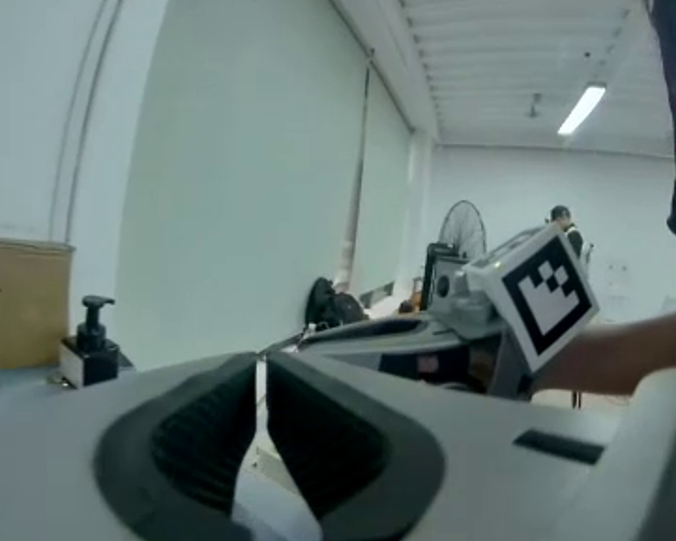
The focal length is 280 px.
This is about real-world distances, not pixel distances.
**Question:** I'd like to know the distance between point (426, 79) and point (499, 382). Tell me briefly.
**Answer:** ~3.43 m

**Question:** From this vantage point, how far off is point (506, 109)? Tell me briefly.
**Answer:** Close to 3.12 m.

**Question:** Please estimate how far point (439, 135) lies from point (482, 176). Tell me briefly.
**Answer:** Approximately 0.87 m.

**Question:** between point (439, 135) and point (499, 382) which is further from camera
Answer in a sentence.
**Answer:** I think point (439, 135).

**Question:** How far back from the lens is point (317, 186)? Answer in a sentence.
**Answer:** The camera is 1.49 m from point (317, 186).

